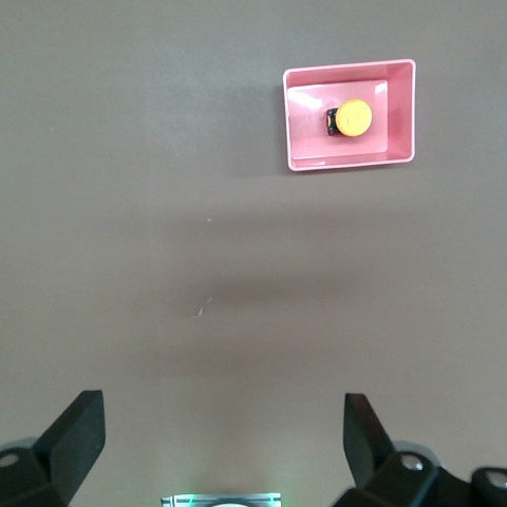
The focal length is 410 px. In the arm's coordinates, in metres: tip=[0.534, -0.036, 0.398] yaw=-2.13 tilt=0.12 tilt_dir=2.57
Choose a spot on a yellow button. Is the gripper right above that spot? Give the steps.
Yellow button: pixel (354, 113)
Going straight down, the gripper lands at: (244, 230)
Error right in the picture ≈ 0.123 m
Error up in the picture ≈ 0.142 m
Picture right, in the arm's axes = (cos(yaw), sin(yaw)) = (cos(-2.13), sin(-2.13)) = (-0.531, -0.848)
Picture up, in the arm's axes = (-sin(yaw), cos(yaw)) = (0.848, -0.531)
Move = error right * picture right + error up * picture up = 0.123 * (-0.531, -0.848) + 0.142 * (0.848, -0.531) = (0.055, -0.180) m
Goal = tip + move = (0.534, -0.036) + (0.055, -0.180) = (0.589, -0.216) m
Length of the move = sqrt(0.055^2 + (-0.180)^2) = 0.188 m
Lined up (within 0.02 m)? 0.188 >= 0.02, so no
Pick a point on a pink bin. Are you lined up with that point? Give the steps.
Pink bin: pixel (314, 90)
Going straight down, the gripper lands at: (244, 230)
Error right in the picture ≈ 0.090 m
Error up in the picture ≈ 0.178 m
Picture right, in the arm's axes = (cos(yaw), sin(yaw)) = (cos(-2.13), sin(-2.13)) = (-0.531, -0.848)
Picture up, in the arm's axes = (-sin(yaw), cos(yaw)) = (0.848, -0.531)
Move = error right * picture right + error up * picture up = 0.090 * (-0.531, -0.848) + 0.178 * (0.848, -0.531) = (0.103, -0.171) m
Goal = tip + move = (0.534, -0.036) + (0.103, -0.171) = (0.637, -0.207) m
Length of the move = sqrt(0.103^2 + (-0.171)^2) = 0.200 m
Lined up (within 0.02 m)? 0.200 >= 0.02, so no
